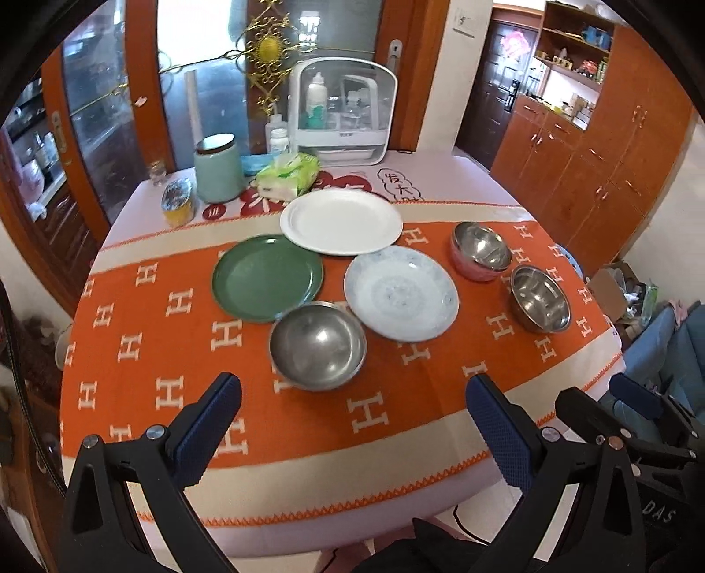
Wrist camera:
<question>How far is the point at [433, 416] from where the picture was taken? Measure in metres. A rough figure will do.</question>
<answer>0.33 m</answer>
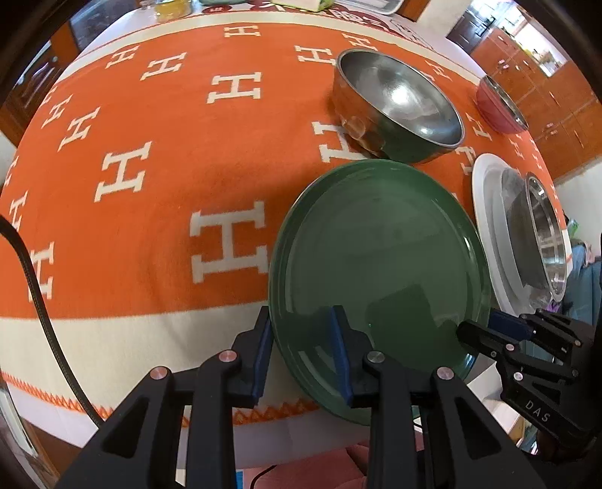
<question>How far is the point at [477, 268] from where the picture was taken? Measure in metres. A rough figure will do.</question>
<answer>0.15 m</answer>
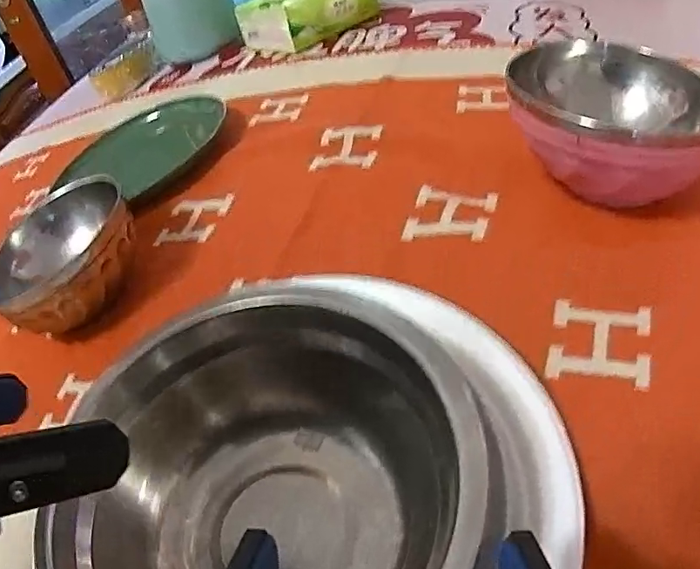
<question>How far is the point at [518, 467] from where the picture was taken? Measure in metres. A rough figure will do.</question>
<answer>0.17 m</answer>
